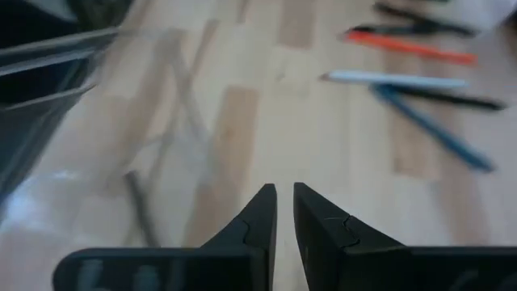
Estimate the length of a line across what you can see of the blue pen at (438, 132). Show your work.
Physical size ≈ 14.3 cm
Edges: (374, 85), (490, 170)
Size in the image = √((490 − 374)² + (170 − 85)²) = 144 px
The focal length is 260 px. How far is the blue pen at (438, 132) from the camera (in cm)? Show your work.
Distance from the camera = focal length × physical size ÷ size in the image = 260 × 14.3 ÷ 144 = 25.8 cm
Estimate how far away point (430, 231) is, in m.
0.227
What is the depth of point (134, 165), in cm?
23.4
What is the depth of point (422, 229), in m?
0.227
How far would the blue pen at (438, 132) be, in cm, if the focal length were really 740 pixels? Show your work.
Distance from the camera = focal length × physical size ÷ size in the image = 740 × 14.3 ÷ 144 = 73.5 cm
